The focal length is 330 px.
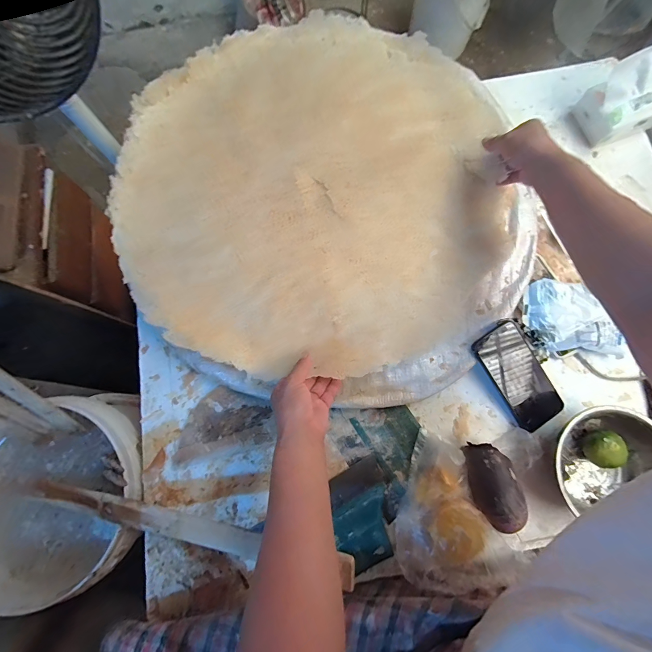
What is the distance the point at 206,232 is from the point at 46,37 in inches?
10.59

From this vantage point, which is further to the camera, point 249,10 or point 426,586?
point 249,10

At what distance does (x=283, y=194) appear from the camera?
0.532 m

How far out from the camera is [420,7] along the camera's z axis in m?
1.286

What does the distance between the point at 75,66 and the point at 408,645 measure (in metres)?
0.780

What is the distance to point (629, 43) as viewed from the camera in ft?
3.894

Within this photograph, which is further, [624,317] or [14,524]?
[14,524]

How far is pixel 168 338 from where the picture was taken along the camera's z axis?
0.463m

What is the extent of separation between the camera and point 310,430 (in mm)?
359

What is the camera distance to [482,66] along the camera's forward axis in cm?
145.1

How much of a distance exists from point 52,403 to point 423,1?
69.15 inches

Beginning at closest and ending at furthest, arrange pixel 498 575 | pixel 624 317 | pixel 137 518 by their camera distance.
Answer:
pixel 624 317, pixel 498 575, pixel 137 518

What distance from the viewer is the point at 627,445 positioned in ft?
1.470

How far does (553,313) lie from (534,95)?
437 mm

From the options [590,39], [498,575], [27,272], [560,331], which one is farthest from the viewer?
[590,39]

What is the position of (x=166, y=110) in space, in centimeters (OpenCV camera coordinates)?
(-26.5, -36.1, 55.4)

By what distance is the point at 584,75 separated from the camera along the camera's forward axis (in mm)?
605

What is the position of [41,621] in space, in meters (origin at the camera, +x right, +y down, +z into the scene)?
(-0.394, 0.410, 0.467)

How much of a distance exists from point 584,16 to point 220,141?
1434 mm

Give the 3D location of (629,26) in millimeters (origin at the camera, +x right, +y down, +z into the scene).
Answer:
(1084, -1067, 1134)

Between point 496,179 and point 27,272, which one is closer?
point 496,179

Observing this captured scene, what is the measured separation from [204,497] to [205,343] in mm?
233

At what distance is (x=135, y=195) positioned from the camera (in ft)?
1.723
